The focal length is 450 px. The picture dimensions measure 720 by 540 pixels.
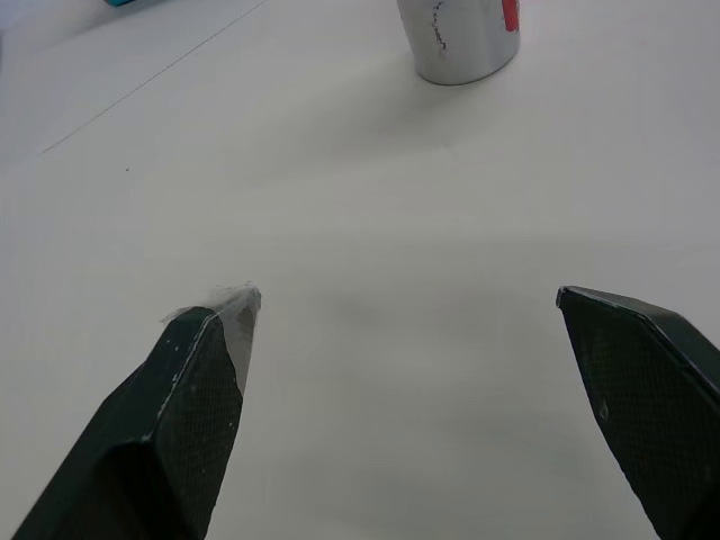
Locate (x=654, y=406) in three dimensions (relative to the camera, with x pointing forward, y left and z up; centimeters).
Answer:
(6.8, -4.5, -2.1)

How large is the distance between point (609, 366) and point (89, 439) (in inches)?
3.31

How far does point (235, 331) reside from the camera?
0.084 meters

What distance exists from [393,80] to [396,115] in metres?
0.030

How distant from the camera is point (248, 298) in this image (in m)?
0.093

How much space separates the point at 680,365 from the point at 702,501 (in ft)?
0.060

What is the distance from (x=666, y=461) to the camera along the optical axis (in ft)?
0.215

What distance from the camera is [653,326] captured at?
0.069 metres

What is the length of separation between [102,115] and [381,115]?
10.72 inches

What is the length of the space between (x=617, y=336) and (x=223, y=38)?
388mm

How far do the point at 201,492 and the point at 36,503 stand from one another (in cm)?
2.1

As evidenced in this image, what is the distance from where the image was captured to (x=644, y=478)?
2.77 inches

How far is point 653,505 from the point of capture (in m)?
0.068

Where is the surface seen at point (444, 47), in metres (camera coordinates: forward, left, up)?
(0.201, -0.039, 0.103)

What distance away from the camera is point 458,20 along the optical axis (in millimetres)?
189

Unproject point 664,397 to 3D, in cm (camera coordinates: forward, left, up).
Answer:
(6.6, -4.5, -1.9)

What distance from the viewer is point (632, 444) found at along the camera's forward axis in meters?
0.073

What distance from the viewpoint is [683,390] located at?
6.2 cm
